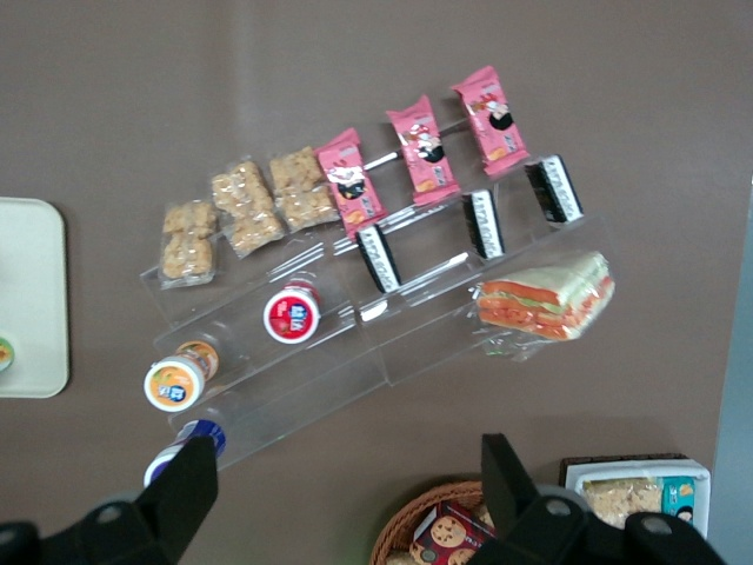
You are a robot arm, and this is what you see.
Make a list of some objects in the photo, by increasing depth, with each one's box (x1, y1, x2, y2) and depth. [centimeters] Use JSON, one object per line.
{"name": "wrapped sandwich", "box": [477, 252, 614, 340], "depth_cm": 38.8}
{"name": "small plastic bottle", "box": [144, 341, 219, 412], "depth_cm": 45.9}
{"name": "small plastic bottle", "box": [264, 277, 320, 344], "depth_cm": 45.9}
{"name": "black and white package", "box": [356, 225, 401, 293], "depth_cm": 48.1}
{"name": "black and white package", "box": [462, 190, 505, 259], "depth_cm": 48.5}
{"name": "black and white package", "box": [525, 155, 582, 227], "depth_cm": 49.0}
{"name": "pink snack packet", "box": [386, 95, 460, 205], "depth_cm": 54.4}
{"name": "pink snack packet", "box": [314, 128, 387, 240], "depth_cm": 55.1}
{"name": "pink snack packet", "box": [452, 66, 529, 177], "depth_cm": 55.4}
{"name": "red cookie box", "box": [411, 501, 495, 565], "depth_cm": 59.4}
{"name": "small plastic bottle", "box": [0, 338, 15, 372], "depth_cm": 59.5}
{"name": "white tray", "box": [0, 198, 68, 398], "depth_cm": 59.7}
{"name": "clear plastic display rack", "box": [141, 129, 613, 468], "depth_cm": 64.0}
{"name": "brown wicker basket", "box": [369, 481, 484, 565], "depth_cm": 64.7}

